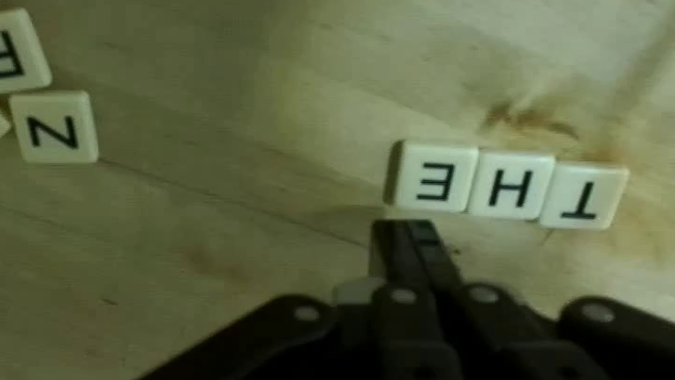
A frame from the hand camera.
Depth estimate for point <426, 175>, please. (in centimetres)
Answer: I'd estimate 17.9 centimetres.
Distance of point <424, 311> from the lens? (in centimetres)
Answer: Around 12.3 centimetres.
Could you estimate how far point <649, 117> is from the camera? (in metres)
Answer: I'd say 0.174 metres.
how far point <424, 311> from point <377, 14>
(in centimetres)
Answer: I'd say 7.0 centimetres.
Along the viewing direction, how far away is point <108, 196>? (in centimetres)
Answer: Somewhere near 18.0 centimetres.
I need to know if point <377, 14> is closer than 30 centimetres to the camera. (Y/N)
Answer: Y
